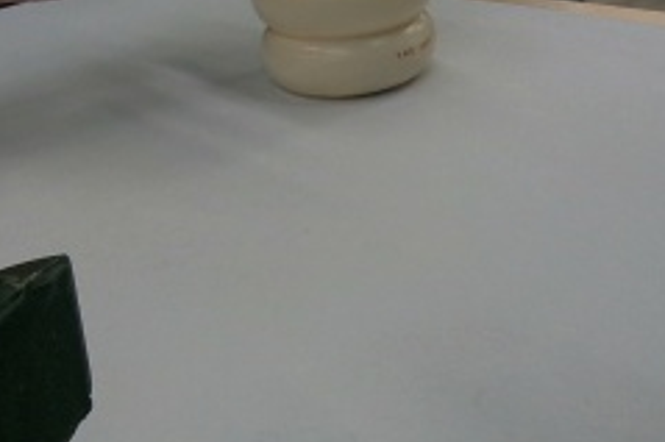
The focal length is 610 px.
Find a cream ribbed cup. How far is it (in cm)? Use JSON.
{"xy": [343, 23], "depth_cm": 30.9}
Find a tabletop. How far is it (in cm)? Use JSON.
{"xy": [379, 371], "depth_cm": 17.6}
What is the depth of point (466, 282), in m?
0.20
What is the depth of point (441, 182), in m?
0.26
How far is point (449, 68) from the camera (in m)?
0.36
